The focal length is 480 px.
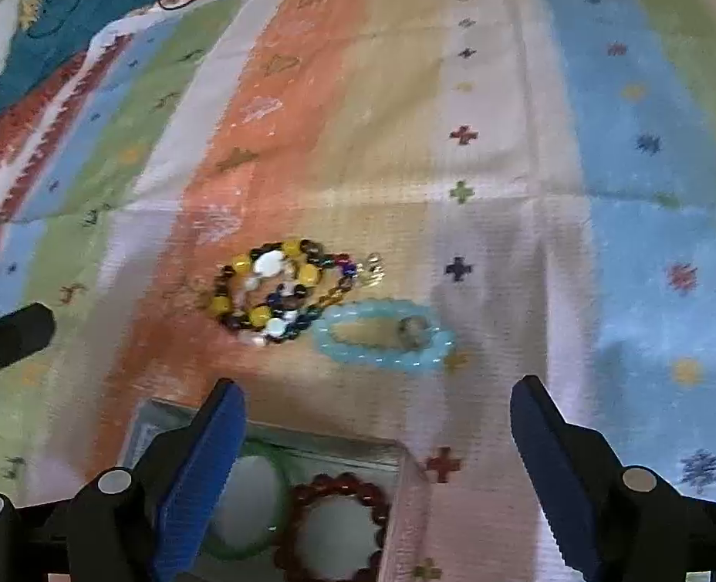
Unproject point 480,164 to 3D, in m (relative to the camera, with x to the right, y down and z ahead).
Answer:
(0.085, -0.088, 0.315)

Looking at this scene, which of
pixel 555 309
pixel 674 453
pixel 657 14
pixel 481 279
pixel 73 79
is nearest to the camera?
pixel 674 453

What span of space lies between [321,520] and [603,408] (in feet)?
0.525

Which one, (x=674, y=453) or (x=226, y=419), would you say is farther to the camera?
(x=674, y=453)

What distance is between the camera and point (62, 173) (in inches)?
18.88

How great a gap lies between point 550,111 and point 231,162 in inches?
10.51

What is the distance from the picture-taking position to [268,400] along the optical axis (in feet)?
0.917

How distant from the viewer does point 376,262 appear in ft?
0.993

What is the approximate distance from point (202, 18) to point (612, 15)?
532 mm

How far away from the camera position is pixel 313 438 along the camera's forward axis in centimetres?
20.1

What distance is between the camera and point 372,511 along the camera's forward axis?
0.744ft

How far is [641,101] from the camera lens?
12.22 inches

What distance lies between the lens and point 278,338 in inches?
11.58

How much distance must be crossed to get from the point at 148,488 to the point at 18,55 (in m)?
0.990

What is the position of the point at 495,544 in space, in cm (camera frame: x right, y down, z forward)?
(6.5, 12.4, 20.1)

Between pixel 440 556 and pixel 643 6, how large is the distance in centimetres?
53.9

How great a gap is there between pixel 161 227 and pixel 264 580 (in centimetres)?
28.3

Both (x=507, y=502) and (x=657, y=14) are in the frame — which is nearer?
(x=507, y=502)

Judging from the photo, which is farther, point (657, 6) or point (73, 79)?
point (73, 79)

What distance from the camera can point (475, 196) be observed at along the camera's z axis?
0.995ft

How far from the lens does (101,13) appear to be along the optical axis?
0.662 metres

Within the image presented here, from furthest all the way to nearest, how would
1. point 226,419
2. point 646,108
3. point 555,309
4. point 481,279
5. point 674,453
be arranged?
point 646,108 → point 481,279 → point 555,309 → point 674,453 → point 226,419

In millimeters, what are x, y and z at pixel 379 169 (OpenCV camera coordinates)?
(15, -88, 338)
